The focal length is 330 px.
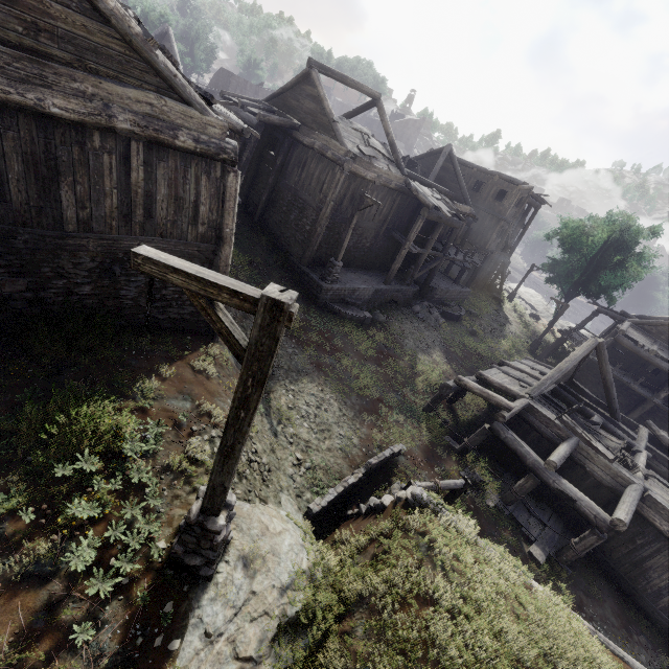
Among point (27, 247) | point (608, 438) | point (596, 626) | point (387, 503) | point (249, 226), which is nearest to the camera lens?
point (27, 247)

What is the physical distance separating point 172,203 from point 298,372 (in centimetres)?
764

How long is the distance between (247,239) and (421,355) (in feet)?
38.6

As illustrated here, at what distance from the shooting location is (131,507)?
5496 mm

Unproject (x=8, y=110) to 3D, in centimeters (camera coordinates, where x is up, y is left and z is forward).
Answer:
(377, 547, 562)

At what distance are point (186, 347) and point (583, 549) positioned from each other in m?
14.3

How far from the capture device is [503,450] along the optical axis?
595 inches

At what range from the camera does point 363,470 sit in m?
10.5

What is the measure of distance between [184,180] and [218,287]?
5.95 meters

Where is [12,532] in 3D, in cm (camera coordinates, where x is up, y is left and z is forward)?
(-279, 454, 471)

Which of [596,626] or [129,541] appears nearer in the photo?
[129,541]

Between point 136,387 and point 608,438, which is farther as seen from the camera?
point 608,438

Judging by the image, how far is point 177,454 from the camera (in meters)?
6.39

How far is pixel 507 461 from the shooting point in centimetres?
1498

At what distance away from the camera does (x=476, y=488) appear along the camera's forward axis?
1283 cm

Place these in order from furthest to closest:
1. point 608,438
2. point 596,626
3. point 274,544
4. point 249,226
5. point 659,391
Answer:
point 659,391, point 249,226, point 608,438, point 596,626, point 274,544

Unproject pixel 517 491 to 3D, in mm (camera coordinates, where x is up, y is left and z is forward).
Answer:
(-5930, -6915, 12609)

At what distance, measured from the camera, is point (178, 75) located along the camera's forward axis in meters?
6.56

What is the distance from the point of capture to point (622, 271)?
31094 mm

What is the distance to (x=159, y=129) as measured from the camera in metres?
6.76

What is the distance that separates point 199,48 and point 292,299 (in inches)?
2834

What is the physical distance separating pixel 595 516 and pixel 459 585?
27.1 ft

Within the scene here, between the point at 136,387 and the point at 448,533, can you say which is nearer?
the point at 448,533
